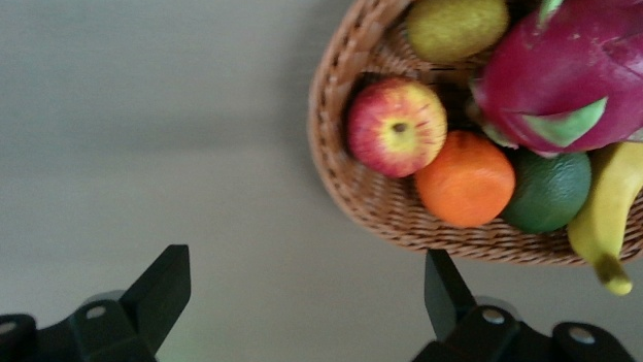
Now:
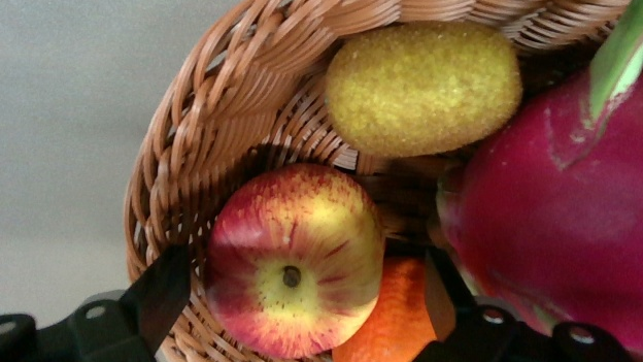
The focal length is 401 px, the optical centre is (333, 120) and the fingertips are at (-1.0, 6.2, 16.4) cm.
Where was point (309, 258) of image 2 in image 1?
[410, 114]
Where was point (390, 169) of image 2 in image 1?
[439, 80]
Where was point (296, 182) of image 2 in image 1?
[395, 80]
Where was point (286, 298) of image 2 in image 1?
[398, 138]
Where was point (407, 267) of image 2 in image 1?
[456, 132]
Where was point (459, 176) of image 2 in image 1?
[481, 70]
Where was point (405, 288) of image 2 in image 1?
[457, 140]
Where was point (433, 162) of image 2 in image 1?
[465, 68]
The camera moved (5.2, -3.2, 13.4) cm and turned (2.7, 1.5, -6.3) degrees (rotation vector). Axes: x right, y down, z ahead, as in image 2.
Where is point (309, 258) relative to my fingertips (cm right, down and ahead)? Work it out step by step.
Match in image 1: (410, 114)
Lens distortion: small
Without the rotation = (410, 114) rotated by (-2.7, -1.5, 6.3) degrees = (398, 141)
Disparity in y = 141 - 258 = -117 px
Pixels from centre = 141 - 120 = 21 px
Depth = (focal length * move down - pixels from centre * move ahead) / disparity = (401 * (-3.2) - 21 * 13.4) / (-117) = (-1283.2 - 281.4) / (-117) = -1564.6 / (-117) = 13.4 cm
Right of the camera = (x - centre x) * depth / focal length = (309 - 333) * 13.4 / 401 = -0.8 cm
Down from the camera = (y - centre y) * depth / focal length = (258 - 120) * 13.4 / 401 = 4.6 cm
Offset = (right, down, depth) - fingertips = (-0.8, 4.6, 13.4) - (-1.0, 6.2, 16.4) = (0.2, -1.6, -3.0) cm
Between the fingers? no
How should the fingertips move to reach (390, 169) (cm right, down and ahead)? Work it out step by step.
Match in image 1: (439, 80)
Lens distortion: small
Without the rotation = (439, 80) rotated by (-2.7, -1.5, 6.3) degrees = (430, 110)
Disparity in y = 110 - 169 = -59 px
Pixels from centre = 110 - 120 = -10 px
Depth = (focal length * move down - pixels from centre * move ahead) / disparity = (401 * (-3.2) - (-10) * 13.4) / (-59) = (-1283.2 - (-134)) / (-59) = -1149.2 / (-59) = 19.5 cm
Right of the camera = (x - centre x) * depth / focal length = (390 - 333) * 19.5 / 401 = 2.8 cm
Down from the camera = (y - centre y) * depth / focal length = (169 - 120) * 19.5 / 401 = 2.4 cm
Offset = (right, down, depth) - fingertips = (2.8, 2.4, 19.5) - (-1.0, 6.2, 16.4) = (3.8, -3.8, 3.1) cm
Between the fingers? no
